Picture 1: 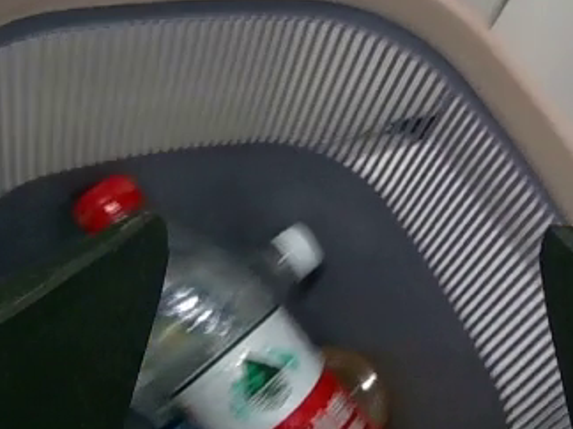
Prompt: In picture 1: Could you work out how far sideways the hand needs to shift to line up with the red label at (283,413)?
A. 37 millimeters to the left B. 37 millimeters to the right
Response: A

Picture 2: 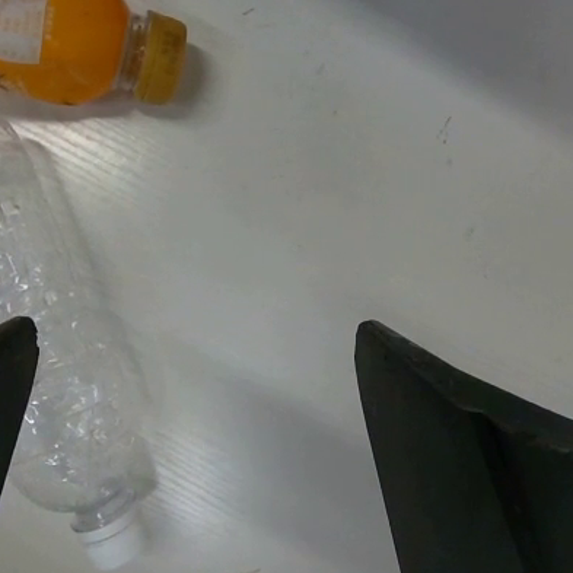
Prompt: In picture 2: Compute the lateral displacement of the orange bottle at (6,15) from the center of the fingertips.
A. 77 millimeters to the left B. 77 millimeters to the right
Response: A

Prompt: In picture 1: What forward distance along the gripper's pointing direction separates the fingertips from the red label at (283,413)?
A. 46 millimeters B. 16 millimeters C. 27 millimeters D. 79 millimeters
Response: C

